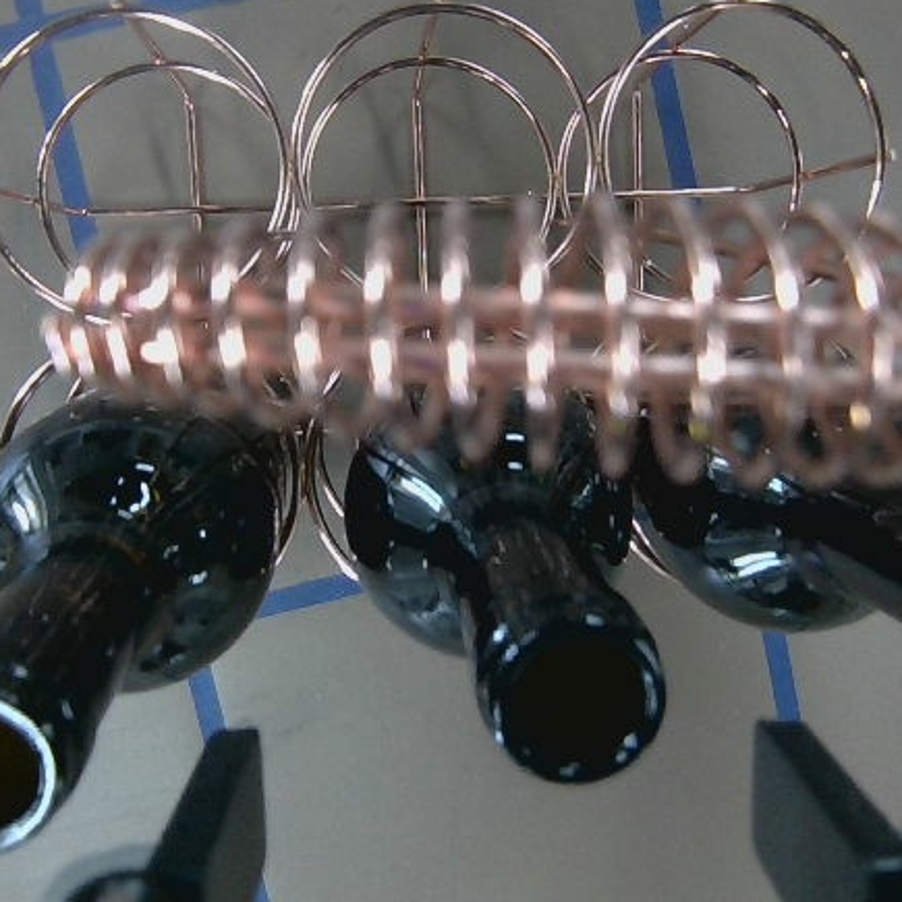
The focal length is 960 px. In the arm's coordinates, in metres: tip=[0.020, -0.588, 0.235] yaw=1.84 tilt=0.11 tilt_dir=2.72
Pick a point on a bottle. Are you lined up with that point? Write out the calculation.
Bottle: pixel (125, 523)
Where the gripper would land: (464, 647)
Offset right in the picture: about -0.073 m
Offset up in the picture: about 0.034 m
Picture right, in the arm's axes = (cos(yaw), sin(yaw)) = (cos(1.84), sin(1.84)) = (-0.266, 0.964)
Picture up, in the arm's axes = (-sin(yaw), cos(yaw)) = (-0.964, -0.266)
Move = offset right * picture right + offset up * picture up = -0.073 * (-0.266, 0.964) + 0.034 * (-0.964, -0.266) = (-0.013, -0.079) m
Target = tip + move = (0.020, -0.588) + (-0.013, -0.079) = (0.007, -0.667) m
Distance to move = sqrt((-0.013)^2 + (-0.079)^2) = 0.080 m
Lined up (within 0.02 m)? 0.080 >= 0.02, so no
